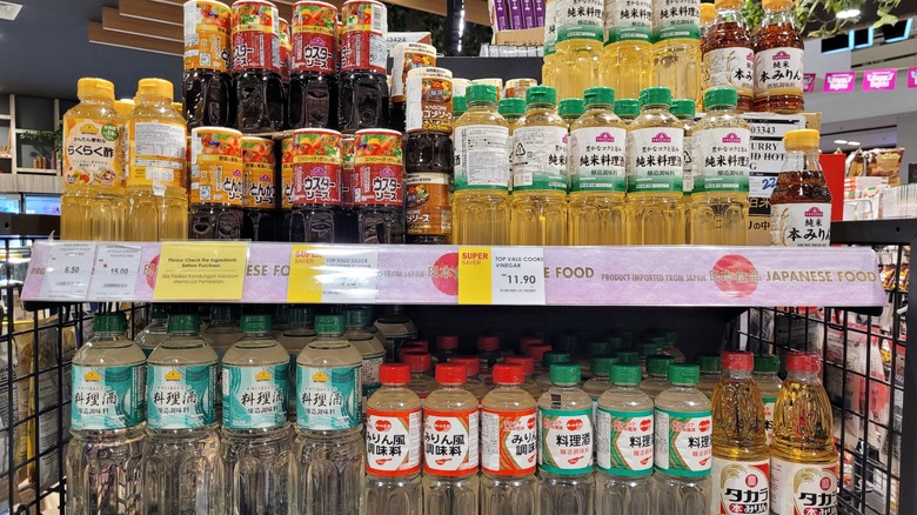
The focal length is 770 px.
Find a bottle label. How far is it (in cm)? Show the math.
Position in the image: (316, 167)
Endpoints: (315, 129), (318, 204)
Size in pixels = sqrt((318 - 315)**2 + (204 - 129)**2) = 75 px
Physical size ~ 9.5 cm
Distance = focal length * physical size / size in pixels = 770 * 9.5 / 75 = 97.5 cm
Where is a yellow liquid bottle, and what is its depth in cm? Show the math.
Position in the image: (93, 166)
Endpoints: (93, 239), (94, 79)
Size in pixels = sqrt((94 - 93)**2 + (239 - 79)**2) = 160 px
Physical size ~ 20.3 cm
Distance = focal length * physical size / size in pixels = 770 * 20.3 / 160 = 97.7 cm
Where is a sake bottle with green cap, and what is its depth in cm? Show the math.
Position in the image: (597, 173)
Endpoints: (596, 243), (600, 87)
Size in pixels = sqrt((600 - 596)**2 + (243 - 87)**2) = 156 px
Physical size ~ 19.7 cm
Distance = focal length * physical size / size in pixels = 770 * 19.7 / 156 = 97.2 cm
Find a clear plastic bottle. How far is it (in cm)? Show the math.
Position in the image: (539, 173)
Endpoints: (537, 245), (541, 86)
Size in pixels = sqrt((541 - 537)**2 + (245 - 86)**2) = 159 px
Physical size ~ 20.2 cm
Distance = focal length * physical size / size in pixels = 770 * 20.2 / 159 = 97.8 cm
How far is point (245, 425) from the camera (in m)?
0.942
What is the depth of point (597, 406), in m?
0.977
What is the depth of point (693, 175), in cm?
102.2
